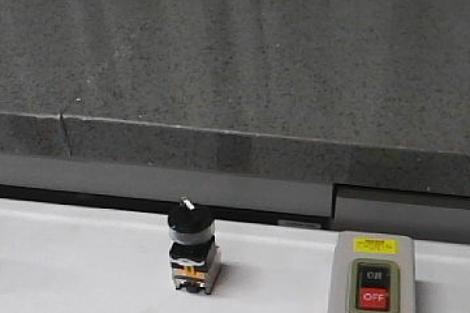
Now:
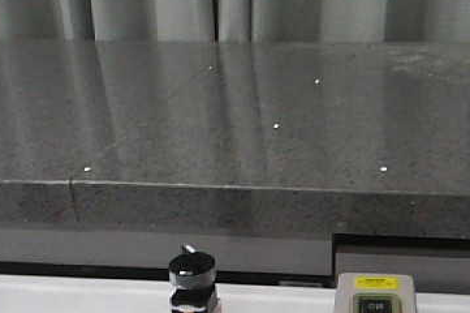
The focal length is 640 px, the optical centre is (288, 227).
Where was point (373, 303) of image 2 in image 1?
[371, 271]
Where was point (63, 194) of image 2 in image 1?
[54, 129]
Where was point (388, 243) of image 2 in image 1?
[390, 191]
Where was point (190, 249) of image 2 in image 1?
[189, 205]
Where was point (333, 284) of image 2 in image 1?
[332, 231]
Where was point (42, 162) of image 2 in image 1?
[30, 86]
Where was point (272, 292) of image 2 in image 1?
[271, 233]
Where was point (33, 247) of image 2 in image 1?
[26, 173]
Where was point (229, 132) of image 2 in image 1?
[229, 52]
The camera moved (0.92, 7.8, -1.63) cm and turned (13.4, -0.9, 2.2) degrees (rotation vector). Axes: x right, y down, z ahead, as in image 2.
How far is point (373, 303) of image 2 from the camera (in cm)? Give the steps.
Match in image 1: (371, 271)
Lens distortion: small
Corrected for the turn = (371, 271) rotated by (-13.4, 0.9, -2.2) degrees = (390, 423)
Shift in y = 423 - 303 = 120 px
Pixels from centre = 423 - 227 = 196 px
Depth = (focal length * move down - pixels from centre * move ahead) / shift = (640 * 7.8 - 196 * (-1.63)) / 120 = (4992 - (-319.48)) / 120 = 5311.48 / 120 = 44.3 cm
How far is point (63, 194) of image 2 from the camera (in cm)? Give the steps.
Match in image 1: (54, 129)
Lens distortion: small
Corrected for the turn = (54, 129) rotated by (-13.4, 0.9, -2.2) degrees = (66, 288)
Shift in y = 288 - 194 = 94 px
Pixels from centre = 288 - 227 = 61 px
Depth = (focal length * move down - pixels from centre * move ahead) / shift = (640 * 7.8 - 61 * (-1.63)) / 94 = (4992 - (-99.43)) / 94 = 5091.43 / 94 = 54.2 cm
